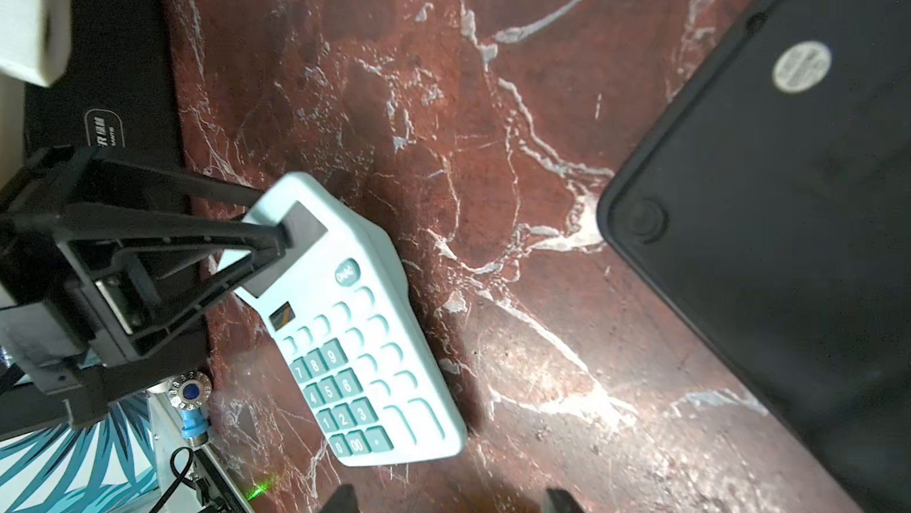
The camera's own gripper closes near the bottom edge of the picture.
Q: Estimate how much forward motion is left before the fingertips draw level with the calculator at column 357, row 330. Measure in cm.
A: 10.0cm
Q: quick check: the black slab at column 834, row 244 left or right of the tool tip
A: right
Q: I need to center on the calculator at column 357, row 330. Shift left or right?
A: left
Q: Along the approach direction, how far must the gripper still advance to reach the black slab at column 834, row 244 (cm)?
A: 1.7cm
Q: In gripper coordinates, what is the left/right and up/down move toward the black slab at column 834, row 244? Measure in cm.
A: right 8.2cm, up 5.8cm
